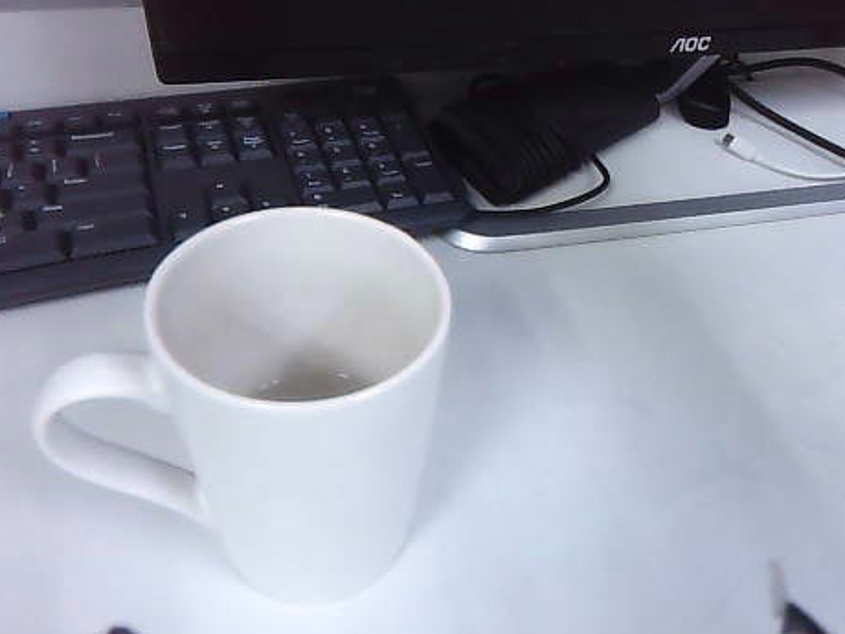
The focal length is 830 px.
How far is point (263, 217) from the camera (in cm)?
26.3
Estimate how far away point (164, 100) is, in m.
0.462
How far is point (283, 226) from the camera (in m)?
0.267
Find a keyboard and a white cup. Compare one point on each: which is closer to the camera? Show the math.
Keyboard: pixel (61, 201), depth ≈ 39.6 cm
White cup: pixel (318, 307), depth ≈ 29.0 cm
Depths: 29.0 < 39.6
Answer: white cup
